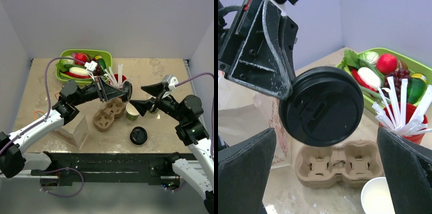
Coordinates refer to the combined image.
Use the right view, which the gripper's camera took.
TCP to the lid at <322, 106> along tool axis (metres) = 0.03
